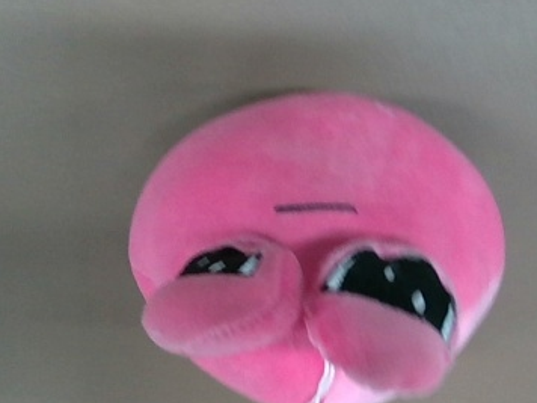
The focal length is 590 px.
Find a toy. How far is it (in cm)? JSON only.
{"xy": [312, 255], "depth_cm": 24.1}
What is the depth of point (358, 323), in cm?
20.6
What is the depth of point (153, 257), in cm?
27.9
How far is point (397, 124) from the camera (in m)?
0.288
